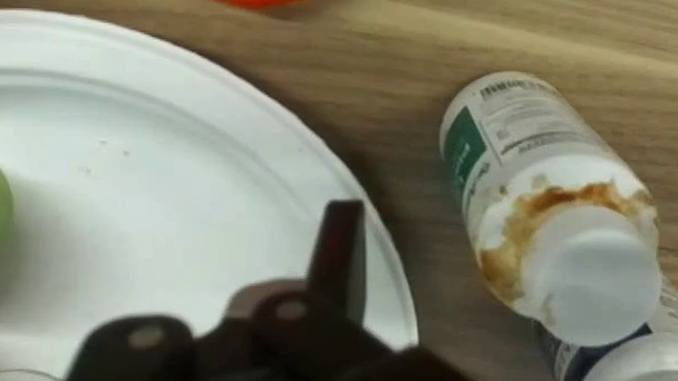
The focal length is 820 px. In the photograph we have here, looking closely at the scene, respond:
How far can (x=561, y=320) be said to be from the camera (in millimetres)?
168

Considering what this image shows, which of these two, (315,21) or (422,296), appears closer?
(315,21)

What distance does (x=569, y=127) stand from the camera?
0.642 feet

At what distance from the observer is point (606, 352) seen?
21.4 cm

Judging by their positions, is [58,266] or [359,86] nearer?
[359,86]

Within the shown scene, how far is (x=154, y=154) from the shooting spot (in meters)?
0.249

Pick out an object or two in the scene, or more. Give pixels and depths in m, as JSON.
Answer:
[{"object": "stained bottle", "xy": [552, 198], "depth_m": 0.173}, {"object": "blue-labelled bottle", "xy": [658, 359], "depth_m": 0.204}]

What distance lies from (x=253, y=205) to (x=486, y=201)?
90mm

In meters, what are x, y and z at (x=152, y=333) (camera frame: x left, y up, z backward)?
(0.024, -0.019, -0.113)

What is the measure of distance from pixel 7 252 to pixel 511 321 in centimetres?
16.0

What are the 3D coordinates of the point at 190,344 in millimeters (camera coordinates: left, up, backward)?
(20, -21, -115)

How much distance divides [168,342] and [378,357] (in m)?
0.029

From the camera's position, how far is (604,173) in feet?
0.571

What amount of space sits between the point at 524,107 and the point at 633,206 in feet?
0.156

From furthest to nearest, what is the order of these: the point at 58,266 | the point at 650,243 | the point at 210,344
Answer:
the point at 58,266 > the point at 650,243 > the point at 210,344

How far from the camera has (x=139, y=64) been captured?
0.221m

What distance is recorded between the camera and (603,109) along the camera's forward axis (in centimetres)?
24.6

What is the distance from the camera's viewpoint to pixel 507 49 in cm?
23.9
